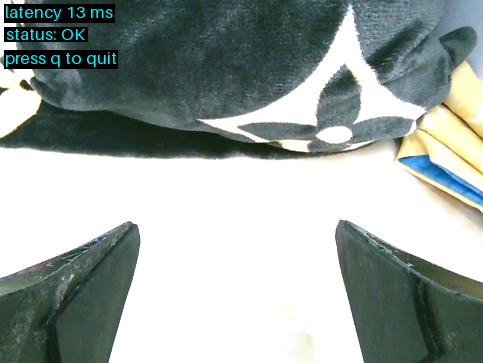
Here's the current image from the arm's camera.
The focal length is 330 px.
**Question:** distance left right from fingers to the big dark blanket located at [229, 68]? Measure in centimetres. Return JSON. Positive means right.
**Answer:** {"right_cm": -0.6}

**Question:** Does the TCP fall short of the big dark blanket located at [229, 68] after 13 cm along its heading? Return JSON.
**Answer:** {"result": false}

